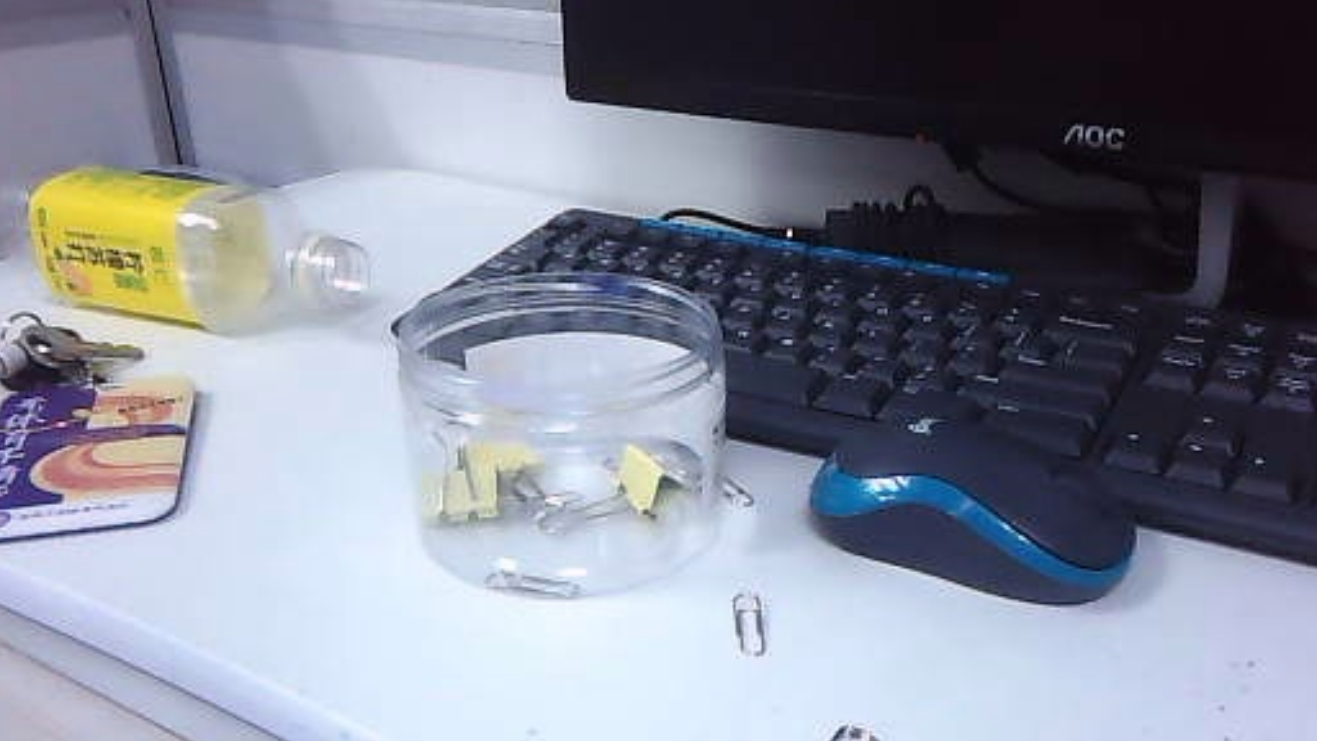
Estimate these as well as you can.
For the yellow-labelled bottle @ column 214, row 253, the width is 6.2 cm.
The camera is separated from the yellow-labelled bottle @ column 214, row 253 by 50.5 cm.
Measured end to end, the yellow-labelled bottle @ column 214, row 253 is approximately 15.8 cm.
